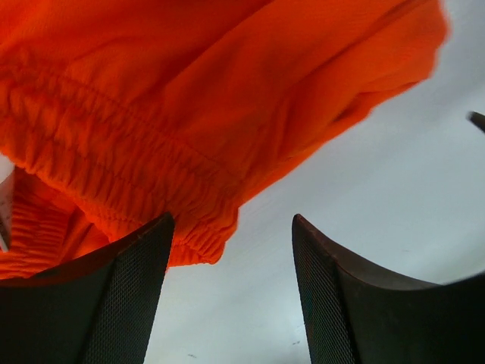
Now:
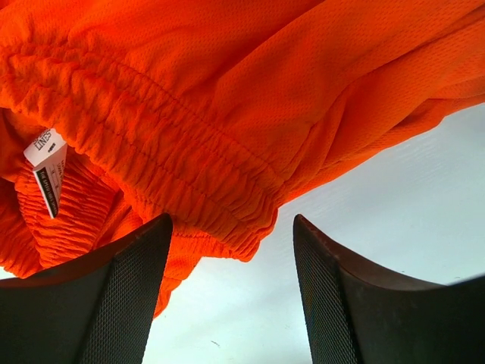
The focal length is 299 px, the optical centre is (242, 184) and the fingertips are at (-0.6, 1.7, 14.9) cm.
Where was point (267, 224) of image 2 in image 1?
[228, 224]
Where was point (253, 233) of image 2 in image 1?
[215, 232]
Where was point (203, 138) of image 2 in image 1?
[157, 145]
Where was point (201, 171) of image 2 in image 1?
[158, 177]
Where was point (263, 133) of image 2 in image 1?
[213, 137]
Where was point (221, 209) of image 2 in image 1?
[179, 212]
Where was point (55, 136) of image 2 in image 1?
[2, 160]
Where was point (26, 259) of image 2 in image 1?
out of view
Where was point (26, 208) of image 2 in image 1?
out of view
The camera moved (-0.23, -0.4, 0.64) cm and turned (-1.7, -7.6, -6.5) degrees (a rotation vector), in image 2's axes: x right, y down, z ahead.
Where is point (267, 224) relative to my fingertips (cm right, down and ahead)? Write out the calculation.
In image 1: (228, 224)
Lens distortion: small
With the camera's turn undone = (228, 224) rotated by (1.7, 7.6, 6.5) degrees = (264, 215)
Parallax in y = 215 - 224 = -9 px, too small to triangulate
Estimated depth ≈ 15.5 cm
Right of the camera = (x - centre x) × depth / focal length = (267 - 242) × 15.5 / 299 = 1.3 cm
Down from the camera = (y - centre y) × depth / focal length = (224 - 184) × 15.5 / 299 = 2.1 cm
From the fingertips = (right, down, depth) - fingertips = (1.3, 2.1, 15.5) - (-0.6, 1.7, 14.9) = (1.9, 0.4, 0.6) cm
If I closed now, would that point be between the fingertips? yes
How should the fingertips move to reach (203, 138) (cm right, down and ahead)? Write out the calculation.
In image 1: (157, 145)
Lens distortion: small
With the camera's turn undone = (157, 145) rotated by (1.7, 7.6, 6.5) degrees = (203, 130)
Parallax in y = 130 - 138 = -8 px, too small to triangulate
Estimated depth ≈ 13.2 cm
Right of the camera = (x - centre x) × depth / focal length = (203 - 242) × 13.2 / 299 = -1.7 cm
Down from the camera = (y - centre y) × depth / focal length = (138 - 184) × 13.2 / 299 = -2.0 cm
From the fingertips = (right, down, depth) - fingertips = (-1.7, -2.0, 13.2) - (-0.6, 1.7, 14.9) = (-1.1, -3.7, -1.7) cm
If I closed now, would that point be between the fingertips? no
